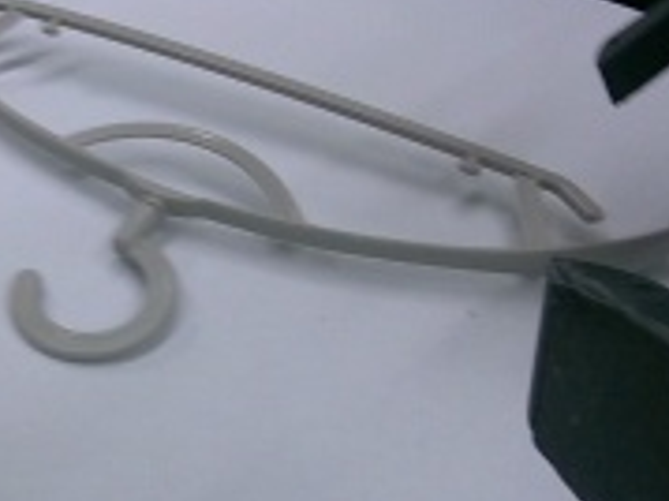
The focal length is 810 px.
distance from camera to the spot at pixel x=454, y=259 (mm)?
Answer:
353 millimetres from the camera.
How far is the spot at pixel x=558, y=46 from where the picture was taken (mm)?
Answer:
I'd estimate 539 millimetres.
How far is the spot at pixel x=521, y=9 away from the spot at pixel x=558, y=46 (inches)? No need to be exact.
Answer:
Roughly 2 inches in a straight line.
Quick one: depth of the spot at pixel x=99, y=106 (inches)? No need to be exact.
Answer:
The depth is 16 inches.
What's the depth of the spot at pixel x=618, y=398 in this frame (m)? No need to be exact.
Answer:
Roughly 0.09 metres from the viewpoint.
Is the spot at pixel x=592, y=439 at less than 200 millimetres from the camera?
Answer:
Yes.
